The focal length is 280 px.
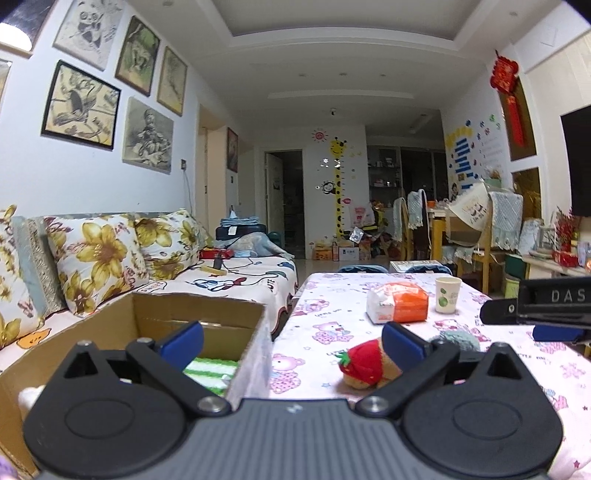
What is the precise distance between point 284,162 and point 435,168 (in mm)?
2395

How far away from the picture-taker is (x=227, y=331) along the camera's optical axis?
283 millimetres

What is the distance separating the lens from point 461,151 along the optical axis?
2.182m

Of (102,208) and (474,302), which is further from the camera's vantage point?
(102,208)

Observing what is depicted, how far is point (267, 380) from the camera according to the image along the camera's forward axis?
0.243 meters

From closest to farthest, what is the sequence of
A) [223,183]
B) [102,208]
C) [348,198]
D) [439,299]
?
[439,299]
[102,208]
[223,183]
[348,198]

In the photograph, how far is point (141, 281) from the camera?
3.029 ft

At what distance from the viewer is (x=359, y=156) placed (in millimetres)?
3416

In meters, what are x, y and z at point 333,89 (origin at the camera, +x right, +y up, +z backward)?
(0.393, 1.684, -2.350)

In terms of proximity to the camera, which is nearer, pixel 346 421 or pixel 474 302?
pixel 346 421

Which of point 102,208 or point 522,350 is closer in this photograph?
point 522,350

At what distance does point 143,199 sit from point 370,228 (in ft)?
9.146

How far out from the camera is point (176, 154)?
62.98 inches

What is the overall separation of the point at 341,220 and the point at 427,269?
267.0cm

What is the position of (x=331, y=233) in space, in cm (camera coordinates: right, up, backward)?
(49.1, 33.1, -357.4)

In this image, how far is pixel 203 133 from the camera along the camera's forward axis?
2384mm

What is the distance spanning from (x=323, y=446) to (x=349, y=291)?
2.136ft

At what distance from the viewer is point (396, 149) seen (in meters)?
3.793

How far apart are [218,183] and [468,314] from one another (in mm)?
2475

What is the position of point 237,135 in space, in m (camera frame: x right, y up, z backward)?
(-0.628, 1.383, -2.822)

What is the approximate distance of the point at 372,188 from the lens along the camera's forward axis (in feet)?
12.938

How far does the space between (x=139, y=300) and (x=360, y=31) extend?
2093 mm

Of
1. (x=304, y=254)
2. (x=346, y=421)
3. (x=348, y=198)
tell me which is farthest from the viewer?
(x=304, y=254)
